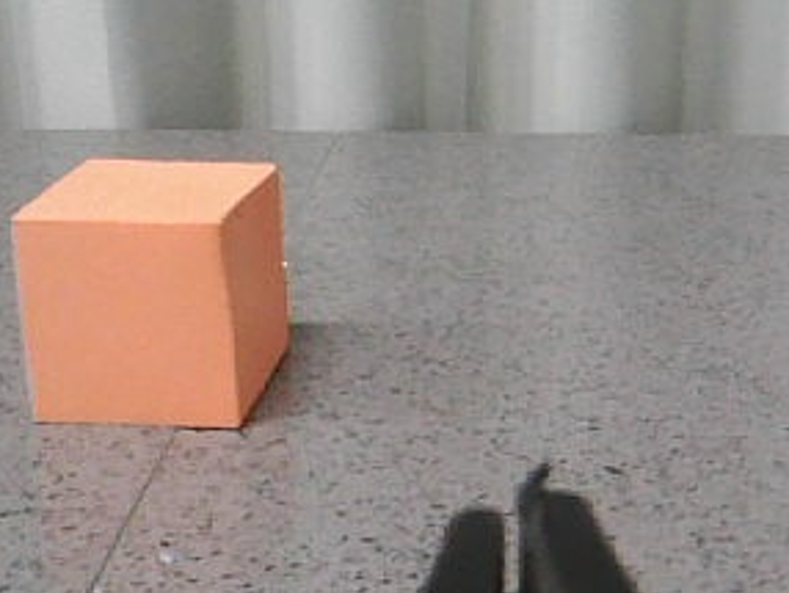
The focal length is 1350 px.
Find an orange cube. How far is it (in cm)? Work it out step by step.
Location: (150, 293)
Edge pixels: (17, 293), (288, 293)
Size in the image = 288 - 17 = 271 px
True size ≈ 8.2 cm
Distance = focal length × true size / size in the image = 1350 × 8.2 / 271 = 40.8 cm
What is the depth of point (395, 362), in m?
0.433
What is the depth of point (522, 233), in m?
0.556
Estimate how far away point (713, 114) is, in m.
0.729
